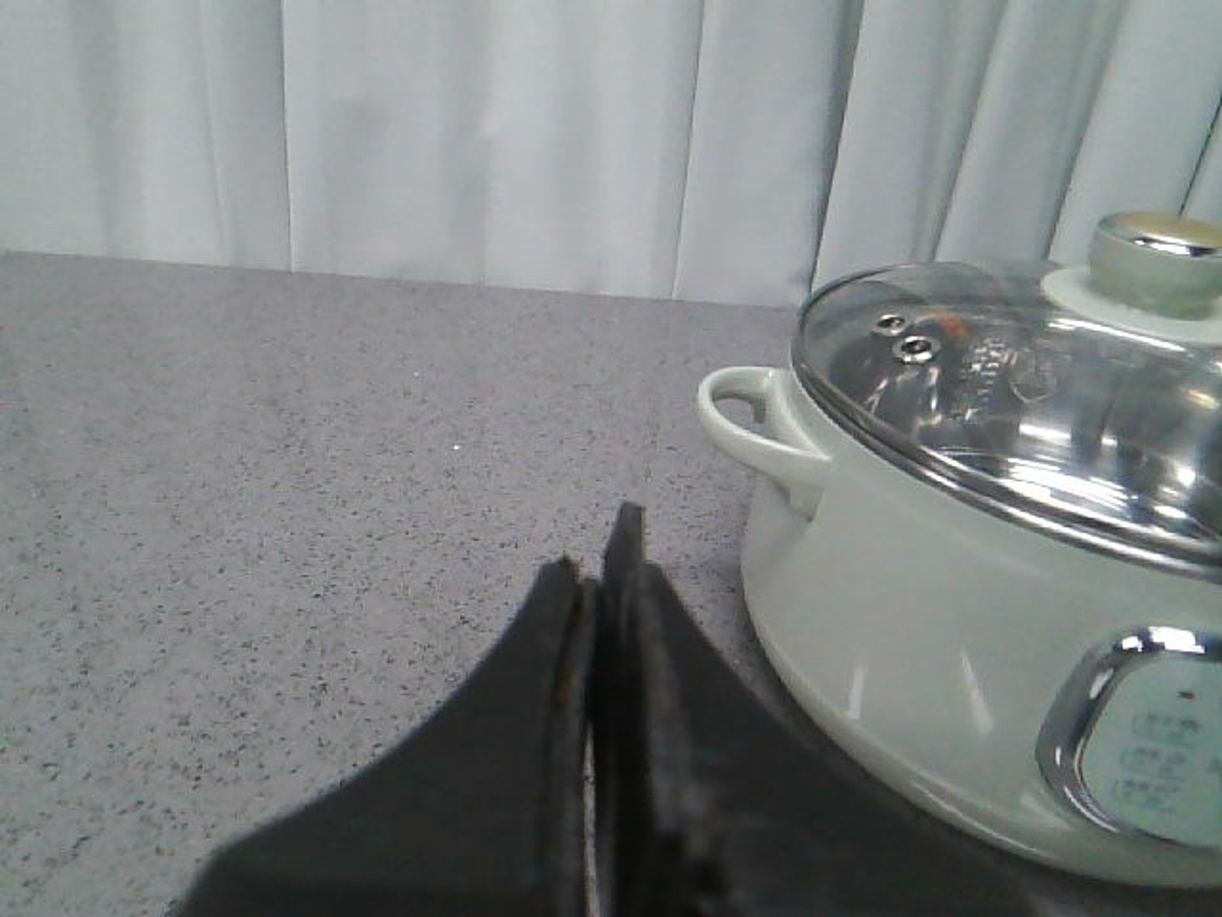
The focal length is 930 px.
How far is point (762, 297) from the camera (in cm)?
79.7
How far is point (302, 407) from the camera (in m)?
0.582
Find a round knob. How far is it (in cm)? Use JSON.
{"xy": [1158, 253], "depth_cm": 31.1}
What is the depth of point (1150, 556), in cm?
25.2
